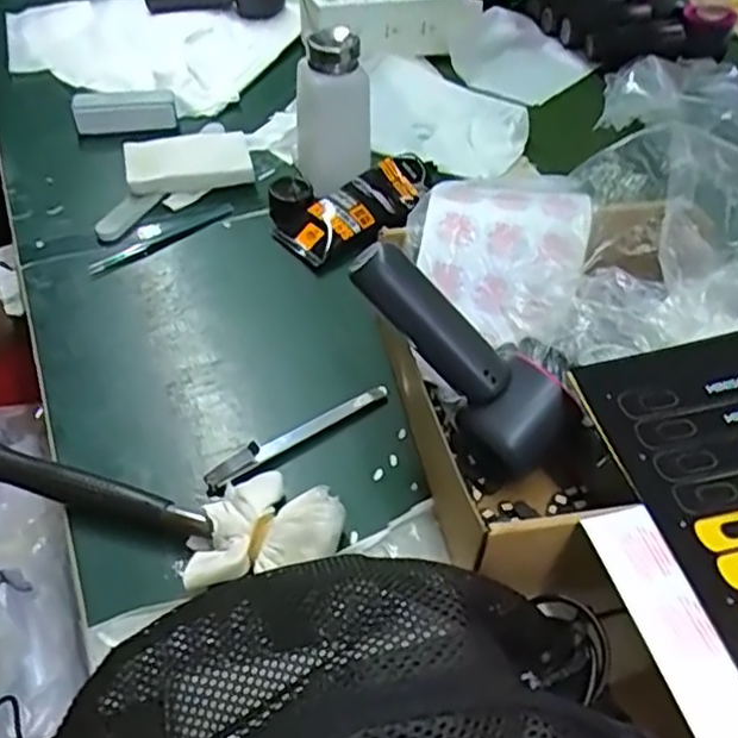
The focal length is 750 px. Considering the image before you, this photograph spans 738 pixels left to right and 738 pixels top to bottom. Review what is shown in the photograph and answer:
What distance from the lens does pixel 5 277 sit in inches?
22.82

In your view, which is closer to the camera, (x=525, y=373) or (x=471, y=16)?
(x=525, y=373)

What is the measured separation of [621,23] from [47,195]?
2.181ft

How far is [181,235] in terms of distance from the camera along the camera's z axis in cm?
58.6

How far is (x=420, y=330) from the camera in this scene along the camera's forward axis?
41.3 cm

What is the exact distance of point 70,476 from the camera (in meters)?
0.420

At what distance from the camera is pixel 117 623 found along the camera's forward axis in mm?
385

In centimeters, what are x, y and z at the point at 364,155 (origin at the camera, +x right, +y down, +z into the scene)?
(-0.3, -18.1, 64.0)

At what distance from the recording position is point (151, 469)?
441mm

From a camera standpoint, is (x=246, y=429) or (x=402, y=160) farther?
(x=402, y=160)

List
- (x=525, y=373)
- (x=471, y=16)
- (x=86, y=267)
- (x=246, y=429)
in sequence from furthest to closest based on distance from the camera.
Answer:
(x=471, y=16) > (x=86, y=267) > (x=246, y=429) > (x=525, y=373)

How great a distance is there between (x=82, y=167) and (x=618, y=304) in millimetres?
457

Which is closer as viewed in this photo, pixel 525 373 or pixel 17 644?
pixel 525 373

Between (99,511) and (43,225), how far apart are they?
0.277 metres

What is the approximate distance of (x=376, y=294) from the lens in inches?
15.92

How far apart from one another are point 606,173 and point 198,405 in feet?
0.988

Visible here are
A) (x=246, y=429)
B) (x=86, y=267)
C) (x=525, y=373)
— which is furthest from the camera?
(x=86, y=267)

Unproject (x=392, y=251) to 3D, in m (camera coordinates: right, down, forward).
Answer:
(0.012, -0.062, 0.397)

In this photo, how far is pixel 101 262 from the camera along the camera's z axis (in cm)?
56.2

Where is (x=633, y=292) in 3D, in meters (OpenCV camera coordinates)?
(0.158, -0.046, 0.449)

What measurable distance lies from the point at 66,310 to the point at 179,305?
0.085 meters

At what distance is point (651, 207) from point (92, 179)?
1.441 feet

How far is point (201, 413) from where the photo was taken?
0.476m
